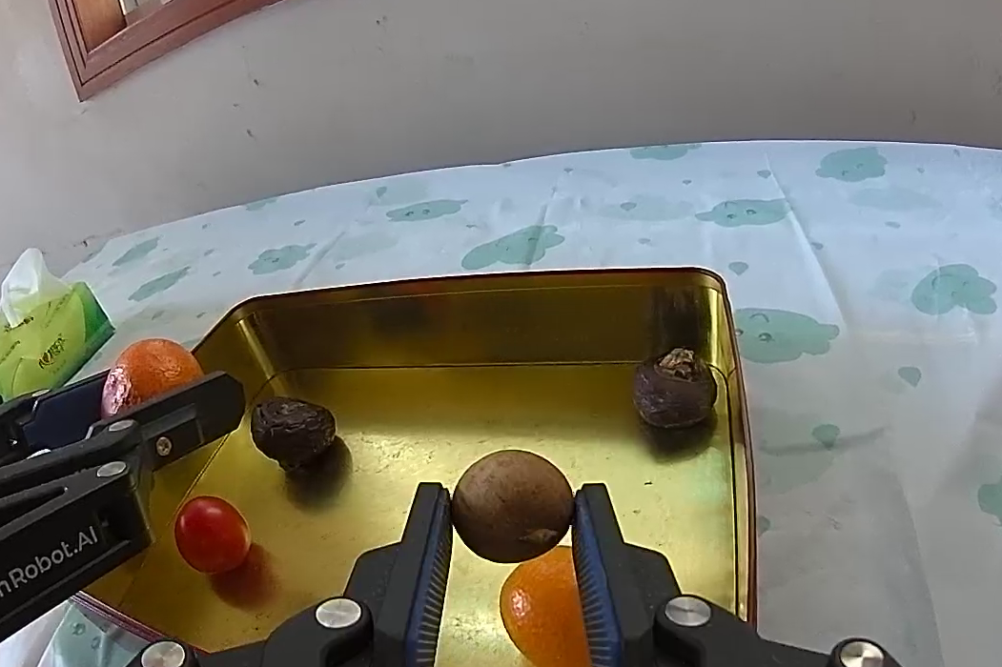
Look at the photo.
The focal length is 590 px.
In this image, the depth of the red cherry tomato is roughly nineteen centimetres.
Seen from the camera, the small brown fruit at [511, 507] lies at a depth of eleven centimetres.
